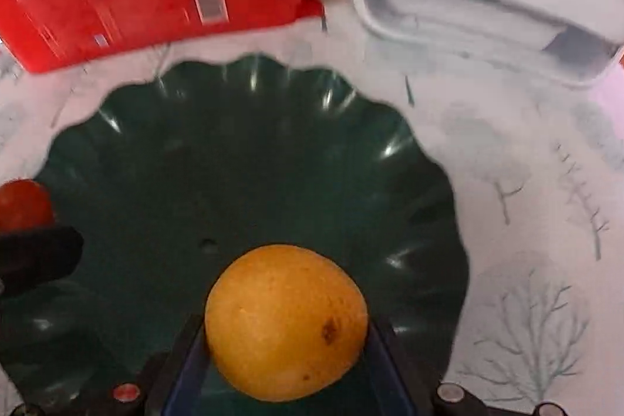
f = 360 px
**If a caption for this image read 'the tomato seen at 20,205 is on the left, the yellow-orange round fruit seen at 284,314 is on the right', would the caption contain an error?**
no

**When pixel columns are numbered from the left, which object has the smaller column index, the yellow-orange round fruit seen at 284,314 or the tomato seen at 20,205?**
the tomato

